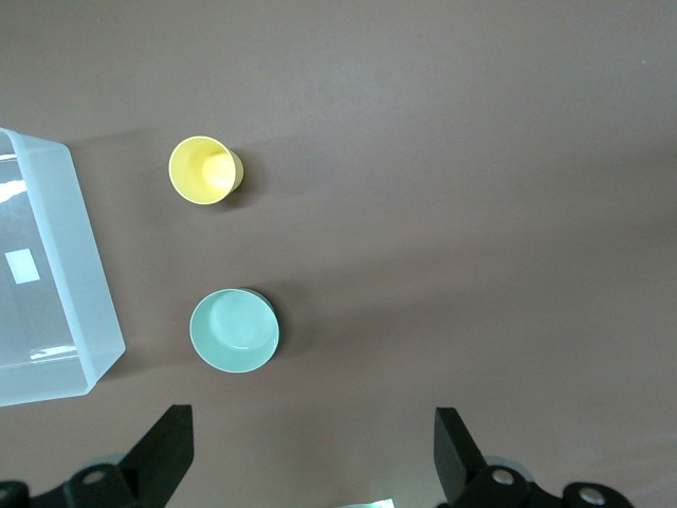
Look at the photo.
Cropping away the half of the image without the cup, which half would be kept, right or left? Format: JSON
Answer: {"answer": "left"}
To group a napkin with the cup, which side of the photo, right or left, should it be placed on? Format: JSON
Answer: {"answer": "left"}
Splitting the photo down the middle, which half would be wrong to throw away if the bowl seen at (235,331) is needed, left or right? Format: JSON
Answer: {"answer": "left"}
